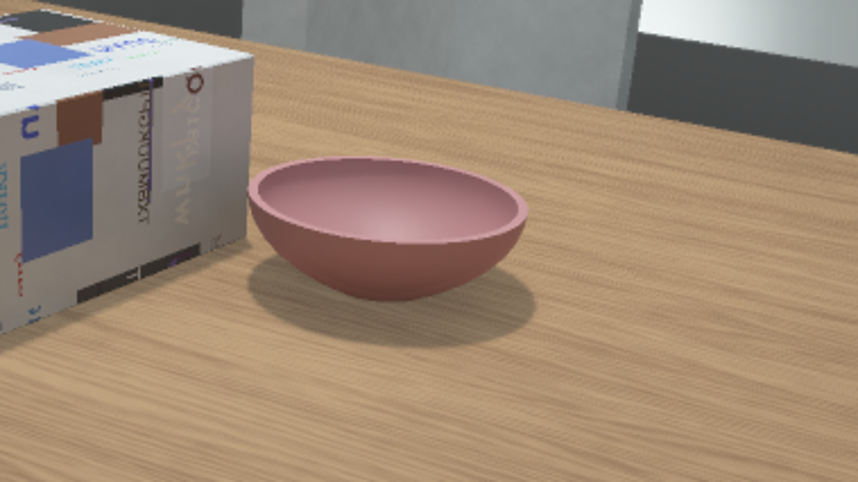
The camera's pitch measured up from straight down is 71 degrees.
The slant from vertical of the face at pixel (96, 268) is 0 degrees.
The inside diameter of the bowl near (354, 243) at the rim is 10.1 cm.
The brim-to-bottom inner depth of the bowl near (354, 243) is 3.3 cm.
